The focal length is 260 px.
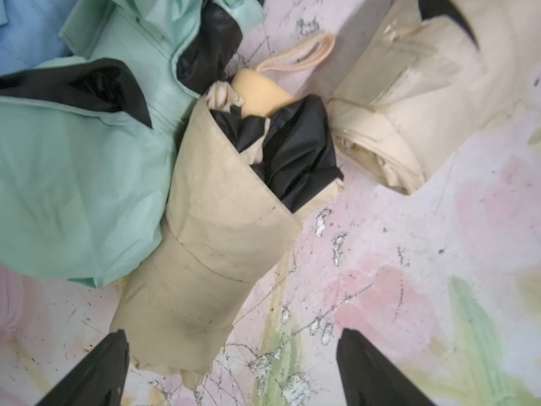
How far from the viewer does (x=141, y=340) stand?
5.09 inches

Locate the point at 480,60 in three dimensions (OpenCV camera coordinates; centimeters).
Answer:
(8.4, -5.4, 12.0)

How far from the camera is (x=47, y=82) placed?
0.086 m

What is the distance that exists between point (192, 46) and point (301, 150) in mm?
63

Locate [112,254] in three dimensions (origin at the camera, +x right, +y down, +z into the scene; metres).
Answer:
(-0.071, 0.022, 0.110)

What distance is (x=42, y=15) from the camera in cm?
12.3

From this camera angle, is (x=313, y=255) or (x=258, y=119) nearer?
(x=258, y=119)

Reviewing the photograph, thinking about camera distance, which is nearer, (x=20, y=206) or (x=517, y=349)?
(x=20, y=206)

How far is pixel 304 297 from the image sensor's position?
18.4cm

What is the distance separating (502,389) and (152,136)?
10.27 inches

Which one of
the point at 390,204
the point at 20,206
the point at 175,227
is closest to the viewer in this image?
the point at 20,206

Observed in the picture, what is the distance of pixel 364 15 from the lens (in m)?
0.158

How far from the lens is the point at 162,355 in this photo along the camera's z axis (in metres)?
0.130

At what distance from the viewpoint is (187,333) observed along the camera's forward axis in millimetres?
127

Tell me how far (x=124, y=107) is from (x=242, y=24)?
7.1 centimetres

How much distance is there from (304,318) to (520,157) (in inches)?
6.10

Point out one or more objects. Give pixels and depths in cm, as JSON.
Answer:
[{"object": "smooth tan handle", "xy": [264, 93], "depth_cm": 12.2}, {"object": "pink floral-print bench", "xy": [432, 294], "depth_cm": 18.5}]

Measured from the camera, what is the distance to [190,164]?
4.46 inches
